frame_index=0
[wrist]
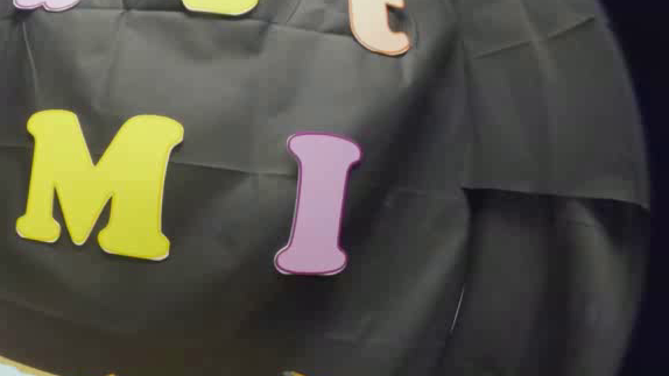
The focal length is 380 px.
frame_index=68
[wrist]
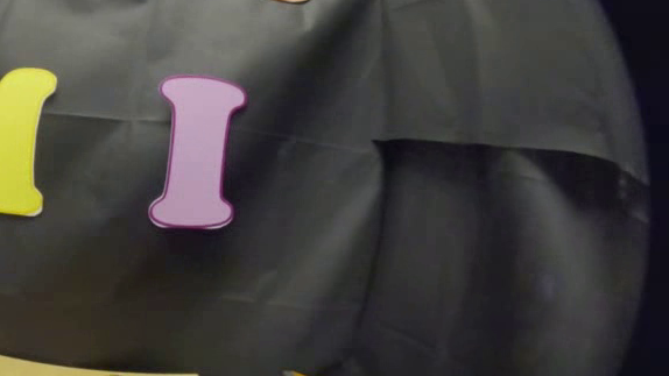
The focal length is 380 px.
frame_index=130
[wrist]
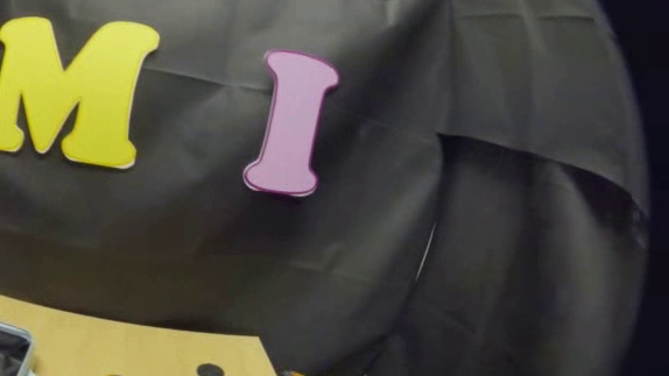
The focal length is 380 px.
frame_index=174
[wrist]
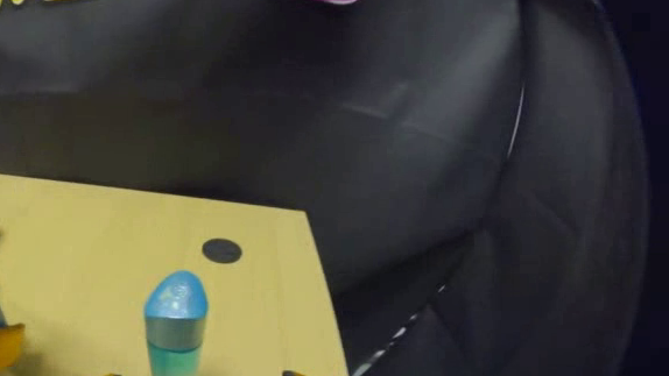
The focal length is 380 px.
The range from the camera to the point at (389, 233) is 0.660 m.
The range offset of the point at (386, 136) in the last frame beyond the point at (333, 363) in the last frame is 0.246 m.
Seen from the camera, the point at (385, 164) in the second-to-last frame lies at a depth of 0.829 m.
